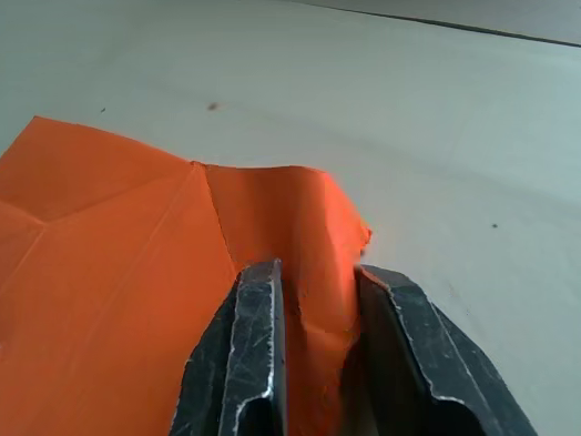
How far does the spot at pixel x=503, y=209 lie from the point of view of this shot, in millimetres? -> 111 millimeters
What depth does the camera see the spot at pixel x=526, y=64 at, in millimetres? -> 136 millimeters
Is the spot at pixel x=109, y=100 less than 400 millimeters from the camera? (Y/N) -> Y
